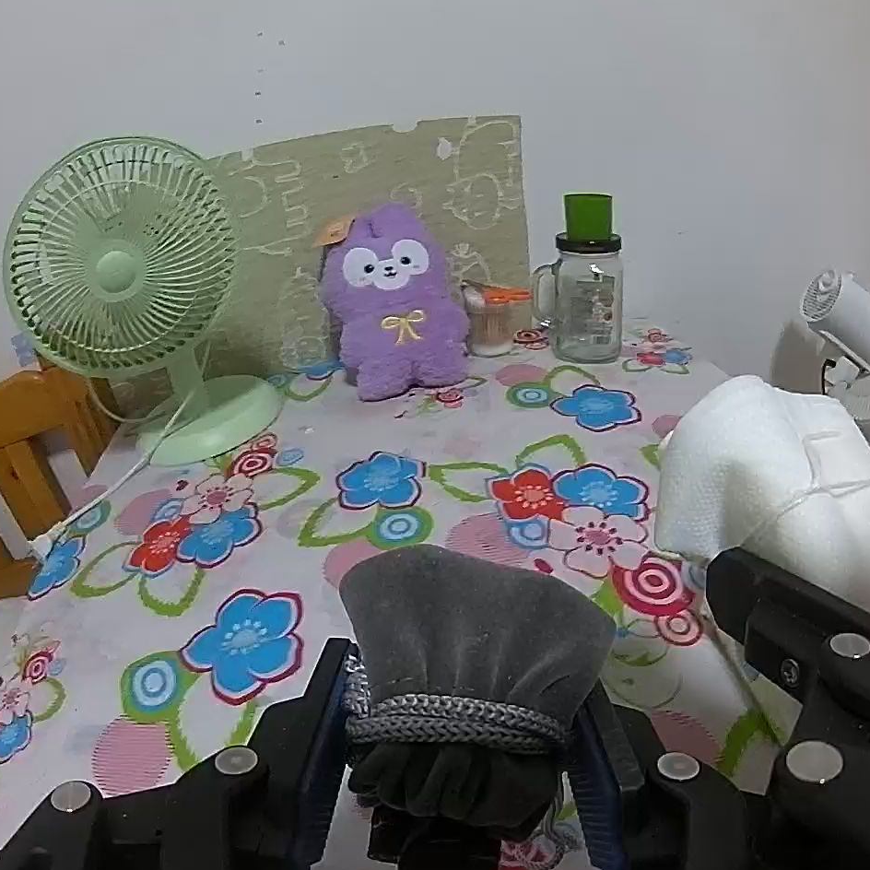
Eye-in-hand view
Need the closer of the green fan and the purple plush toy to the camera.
The green fan is closer to the camera.
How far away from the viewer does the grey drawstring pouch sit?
Its depth is about 9.1 cm.
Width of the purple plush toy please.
Roughly 11.7 cm.
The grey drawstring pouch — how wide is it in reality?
Probably around 4.0 cm.
